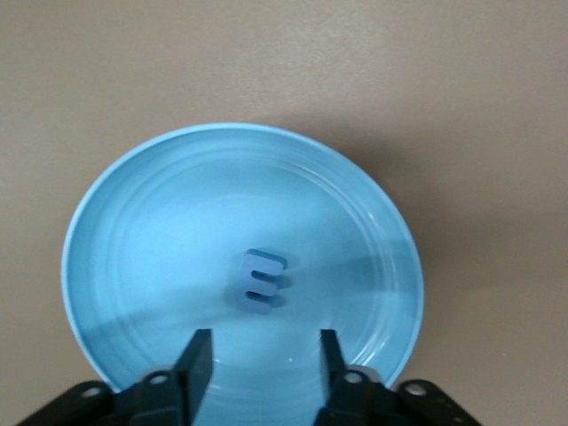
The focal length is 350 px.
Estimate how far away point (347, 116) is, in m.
0.180
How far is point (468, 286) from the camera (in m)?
0.204
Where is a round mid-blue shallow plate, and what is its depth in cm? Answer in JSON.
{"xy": [134, 223], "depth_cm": 19.4}
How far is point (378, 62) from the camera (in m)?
0.172
